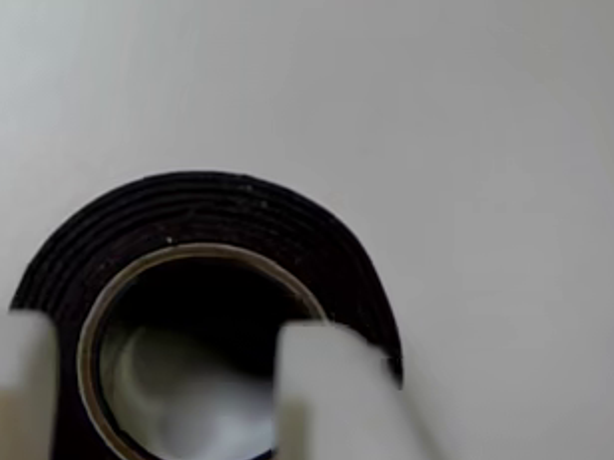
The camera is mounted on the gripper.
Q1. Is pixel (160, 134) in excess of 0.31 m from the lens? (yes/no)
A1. No

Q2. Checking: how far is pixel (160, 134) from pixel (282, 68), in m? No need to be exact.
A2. roughly 0.04 m

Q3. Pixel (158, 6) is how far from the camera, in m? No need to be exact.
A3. The depth is 0.15 m.

